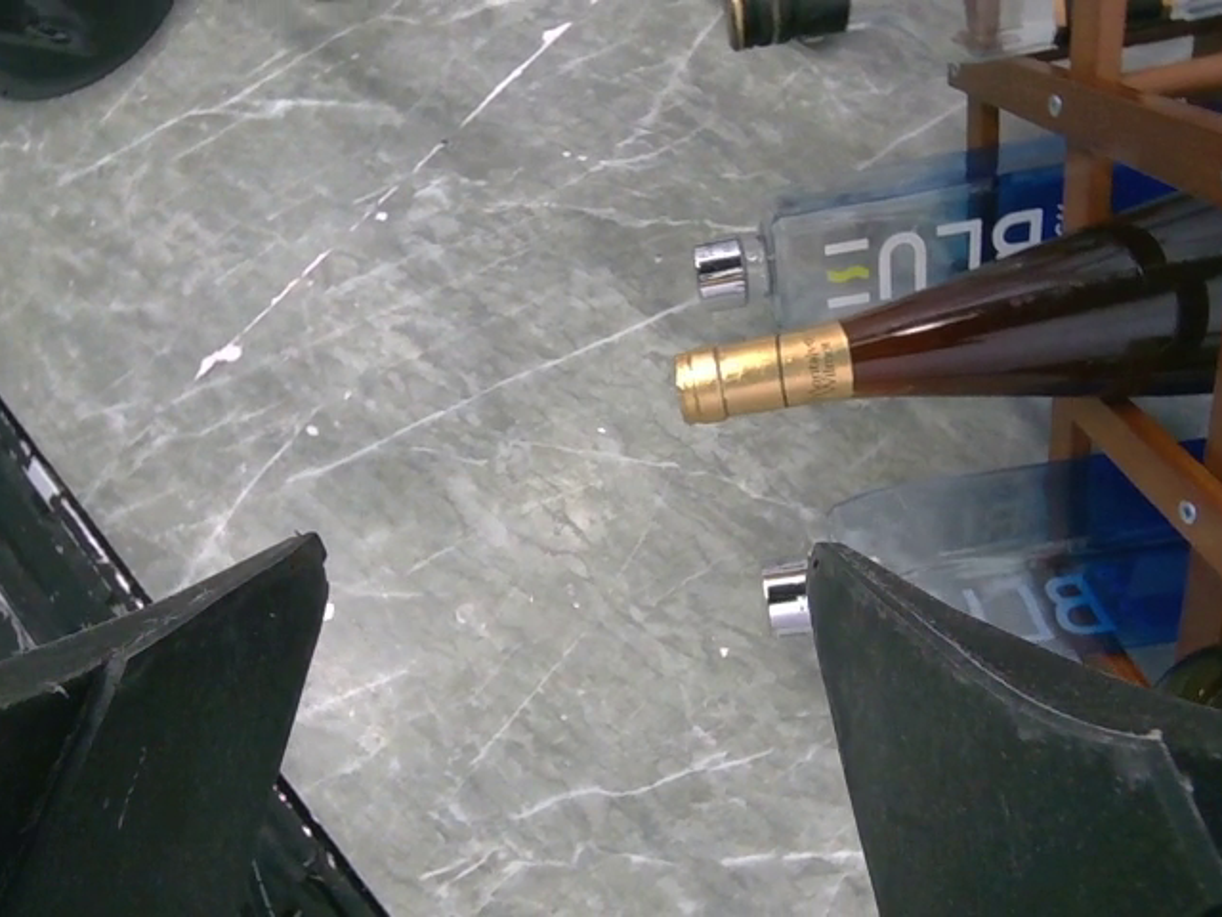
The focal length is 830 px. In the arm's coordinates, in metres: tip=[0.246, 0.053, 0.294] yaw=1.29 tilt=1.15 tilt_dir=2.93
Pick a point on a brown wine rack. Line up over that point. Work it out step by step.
Brown wine rack: pixel (1137, 119)
Spot straight below the gripper: (678, 643)
Offset right in the picture ≈ 0.161 m
Offset up in the picture ≈ 0.148 m
Picture right, in the arm's axes = (cos(yaw), sin(yaw)) = (cos(1.29), sin(1.29)) = (0.277, 0.961)
Picture up, in the arm's axes = (-sin(yaw), cos(yaw)) = (-0.961, 0.277)
Move = offset right · picture right + offset up · picture up = 0.161 · (0.277, 0.961) + 0.148 · (-0.961, 0.277) = (-0.098, 0.196) m
Target = tip + move = (0.246, 0.053) + (-0.098, 0.196) = (0.148, 0.249) m
Length of the move = √((-0.098)² + 0.196²) = 0.219 m
Lined up before moving (within 0.02 m)? 0.219 ≥ 0.02, so no
